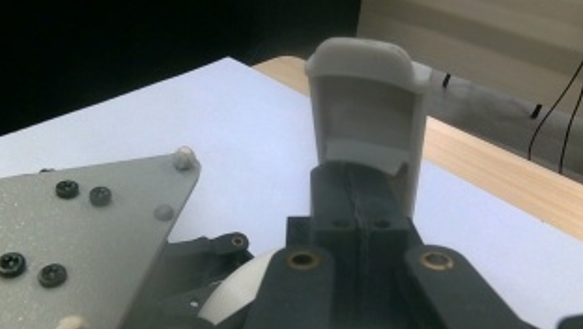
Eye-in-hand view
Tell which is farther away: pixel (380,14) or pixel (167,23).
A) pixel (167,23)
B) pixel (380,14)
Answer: B) pixel (380,14)
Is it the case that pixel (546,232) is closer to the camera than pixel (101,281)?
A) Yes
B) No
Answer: B) No
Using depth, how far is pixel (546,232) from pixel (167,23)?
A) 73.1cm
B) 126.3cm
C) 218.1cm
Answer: A) 73.1cm
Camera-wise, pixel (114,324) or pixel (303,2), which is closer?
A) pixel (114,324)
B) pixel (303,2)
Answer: A) pixel (114,324)
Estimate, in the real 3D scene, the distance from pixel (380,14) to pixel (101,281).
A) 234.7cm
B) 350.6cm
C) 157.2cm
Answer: C) 157.2cm
